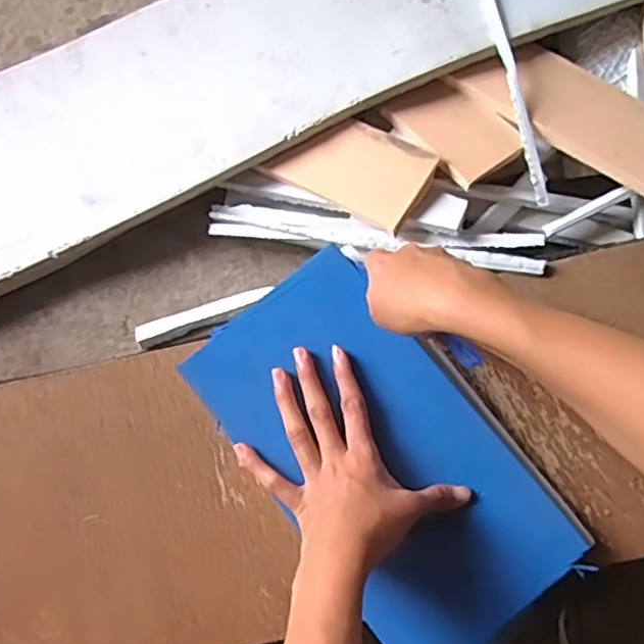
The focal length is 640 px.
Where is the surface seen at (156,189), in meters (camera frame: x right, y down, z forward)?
(-0.142, -0.115, 0.558)

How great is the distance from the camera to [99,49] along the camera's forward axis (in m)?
0.616

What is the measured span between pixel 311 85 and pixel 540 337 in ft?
1.121

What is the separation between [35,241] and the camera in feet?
1.867

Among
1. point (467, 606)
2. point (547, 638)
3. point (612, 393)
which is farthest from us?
point (547, 638)

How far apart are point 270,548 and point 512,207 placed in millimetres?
336

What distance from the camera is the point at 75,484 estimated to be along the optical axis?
0.493 meters

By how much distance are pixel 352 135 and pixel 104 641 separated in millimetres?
438

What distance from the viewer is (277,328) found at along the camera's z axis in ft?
1.577

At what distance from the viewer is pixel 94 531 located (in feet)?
1.596

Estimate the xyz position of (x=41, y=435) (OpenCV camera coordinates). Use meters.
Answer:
(-0.213, 0.086, 0.498)

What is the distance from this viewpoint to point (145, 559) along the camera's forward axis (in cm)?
48.1

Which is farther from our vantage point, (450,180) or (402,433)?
(450,180)

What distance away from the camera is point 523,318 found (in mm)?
324

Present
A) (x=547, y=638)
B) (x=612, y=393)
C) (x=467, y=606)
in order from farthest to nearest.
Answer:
1. (x=547, y=638)
2. (x=467, y=606)
3. (x=612, y=393)

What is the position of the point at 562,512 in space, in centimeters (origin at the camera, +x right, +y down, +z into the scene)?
(16.8, 13.3, 44.6)

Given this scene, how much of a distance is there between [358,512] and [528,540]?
13.4cm

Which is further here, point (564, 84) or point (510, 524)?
point (564, 84)

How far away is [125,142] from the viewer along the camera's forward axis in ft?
1.914

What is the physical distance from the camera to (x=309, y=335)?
18.74 inches

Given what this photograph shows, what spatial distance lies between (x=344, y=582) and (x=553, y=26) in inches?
18.81

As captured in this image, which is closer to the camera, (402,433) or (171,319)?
(402,433)

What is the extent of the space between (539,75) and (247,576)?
47.3 cm
